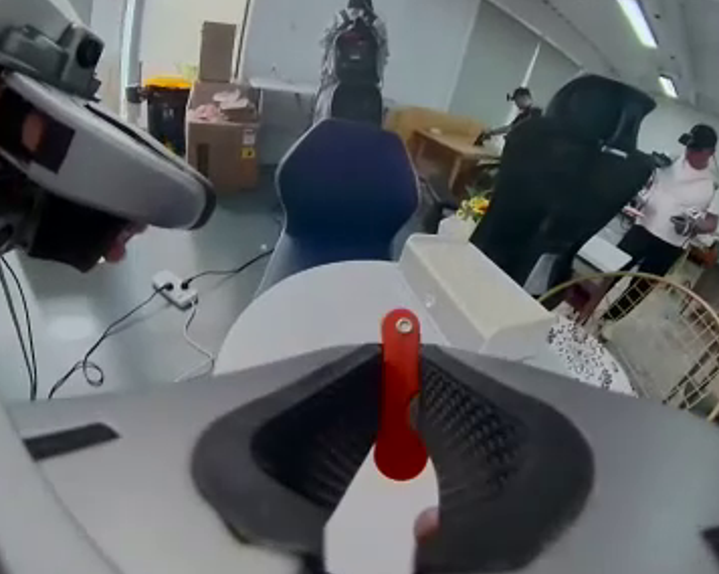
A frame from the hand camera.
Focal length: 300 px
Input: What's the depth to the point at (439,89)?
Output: Roughly 9.3 feet.
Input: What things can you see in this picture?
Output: I can see a red and white object in the gripper, a white table, office chairs, cardboard boxes, a black bin with a yellow top, a power strip with cables, yellow flowers, a gold wire basket or chair, a wooden desk and some people.
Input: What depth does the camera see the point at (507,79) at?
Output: Estimated at 10.0 feet.
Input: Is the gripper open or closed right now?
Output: It looks closed around the object it is holding.
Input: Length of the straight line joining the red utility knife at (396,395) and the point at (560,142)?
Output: Best guess: 2.4 feet.
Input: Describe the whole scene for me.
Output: A gripper holds a red and white object in front of a round white table in a bright indoor room. Behind it are office chairs, cardboard boxes, a wooden desk and a power strip with cables on the floor. A few people are in the background, and at least one seems to be wearing a headset.
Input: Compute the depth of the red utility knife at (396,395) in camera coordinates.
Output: I'd estimate 0.4 feet.
